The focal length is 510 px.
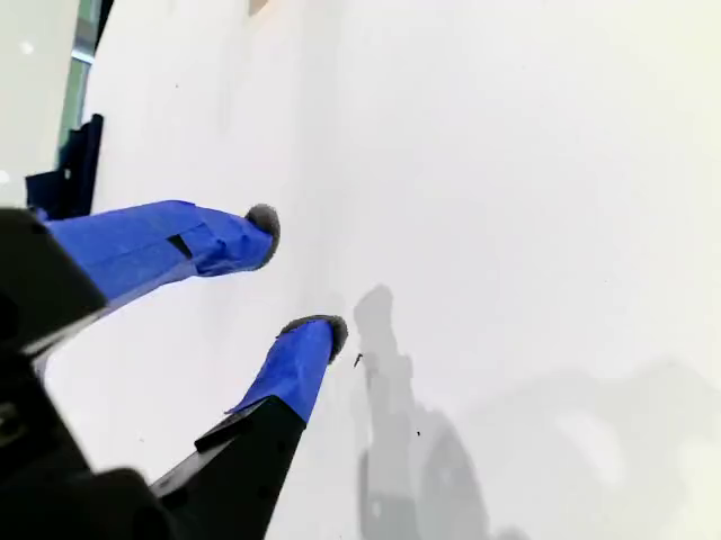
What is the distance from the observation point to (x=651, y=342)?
0.117 m

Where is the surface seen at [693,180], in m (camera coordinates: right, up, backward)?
(0.074, 0.020, -0.114)

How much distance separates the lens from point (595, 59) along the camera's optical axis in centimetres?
13.6

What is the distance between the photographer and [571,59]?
141mm

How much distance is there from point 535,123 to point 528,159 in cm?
1.0

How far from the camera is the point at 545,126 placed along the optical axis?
0.144 metres

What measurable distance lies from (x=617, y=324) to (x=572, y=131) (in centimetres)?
5.3

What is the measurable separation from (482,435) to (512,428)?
0.010 m

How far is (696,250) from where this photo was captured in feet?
0.368

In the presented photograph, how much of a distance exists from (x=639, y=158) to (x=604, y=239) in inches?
0.82

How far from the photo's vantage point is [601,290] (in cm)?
12.7

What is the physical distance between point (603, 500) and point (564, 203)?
0.074 m

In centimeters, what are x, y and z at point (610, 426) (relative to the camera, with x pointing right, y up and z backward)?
(5.8, -3.7, -12.1)

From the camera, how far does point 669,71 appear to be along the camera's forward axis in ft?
0.396

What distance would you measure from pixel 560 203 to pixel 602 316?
32 millimetres

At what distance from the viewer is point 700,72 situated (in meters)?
0.116

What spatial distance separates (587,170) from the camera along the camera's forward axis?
13.3 cm

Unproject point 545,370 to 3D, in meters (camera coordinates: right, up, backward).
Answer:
(0.048, -0.027, -0.135)
